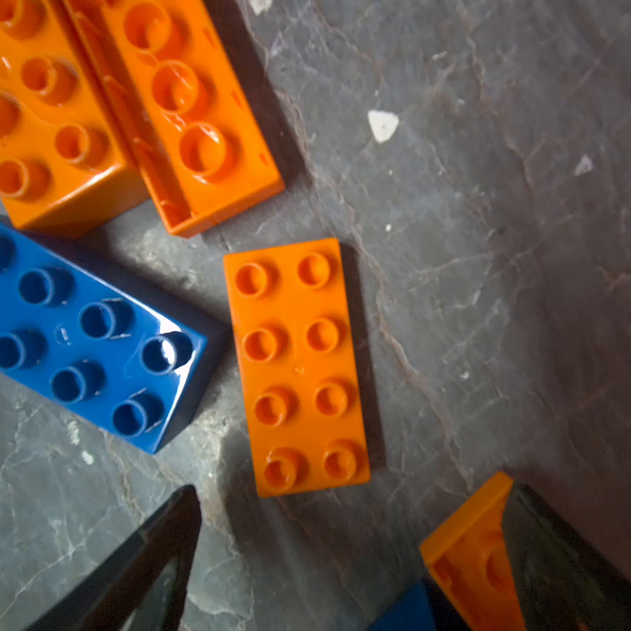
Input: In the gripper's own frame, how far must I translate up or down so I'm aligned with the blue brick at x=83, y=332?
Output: up: 4.5 cm
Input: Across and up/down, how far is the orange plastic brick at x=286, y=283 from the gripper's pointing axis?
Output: left: 1.5 cm / up: 4.9 cm
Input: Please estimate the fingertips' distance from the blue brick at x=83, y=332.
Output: around 7.6 cm
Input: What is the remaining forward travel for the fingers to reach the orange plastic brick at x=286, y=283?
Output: around 2.7 cm
